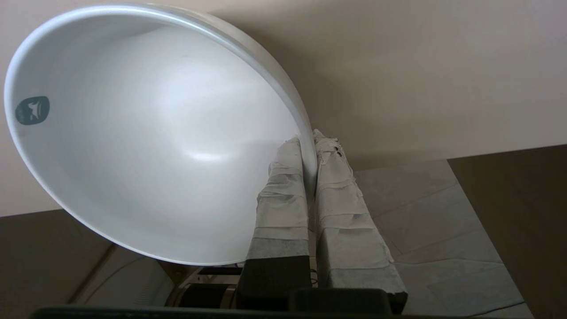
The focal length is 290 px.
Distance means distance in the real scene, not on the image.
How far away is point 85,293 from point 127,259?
22.8 cm

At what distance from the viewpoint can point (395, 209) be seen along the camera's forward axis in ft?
4.521

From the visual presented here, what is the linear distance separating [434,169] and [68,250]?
5.180 feet

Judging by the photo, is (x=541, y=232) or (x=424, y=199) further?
(x=424, y=199)

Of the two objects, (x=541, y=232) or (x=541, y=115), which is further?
(x=541, y=232)

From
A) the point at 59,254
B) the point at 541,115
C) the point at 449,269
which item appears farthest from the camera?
the point at 449,269

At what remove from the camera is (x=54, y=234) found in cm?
114.5

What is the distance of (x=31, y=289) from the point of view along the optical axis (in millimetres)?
1039

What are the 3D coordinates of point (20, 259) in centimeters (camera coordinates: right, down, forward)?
(-95.1, 35.5, 101.7)

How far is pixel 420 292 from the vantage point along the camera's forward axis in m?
1.711

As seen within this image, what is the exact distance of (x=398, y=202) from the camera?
1350 mm

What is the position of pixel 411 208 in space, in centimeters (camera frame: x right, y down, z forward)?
(60.6, 22.9, 136.2)

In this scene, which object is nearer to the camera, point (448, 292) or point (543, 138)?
point (543, 138)

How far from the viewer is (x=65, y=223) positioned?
1.185 meters

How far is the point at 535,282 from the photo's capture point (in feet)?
1.265

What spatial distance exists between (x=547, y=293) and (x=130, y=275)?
5.142 ft

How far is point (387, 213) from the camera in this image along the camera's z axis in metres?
1.399

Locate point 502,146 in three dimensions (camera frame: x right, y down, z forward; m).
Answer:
(0.125, -0.008, 0.163)

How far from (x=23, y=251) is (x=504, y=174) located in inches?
57.02

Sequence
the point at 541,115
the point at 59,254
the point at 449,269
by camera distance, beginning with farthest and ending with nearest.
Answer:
1. the point at 449,269
2. the point at 59,254
3. the point at 541,115

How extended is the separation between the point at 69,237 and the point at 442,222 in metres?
1.697

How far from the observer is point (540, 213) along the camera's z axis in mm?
322

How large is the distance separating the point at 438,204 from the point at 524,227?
1.047 meters
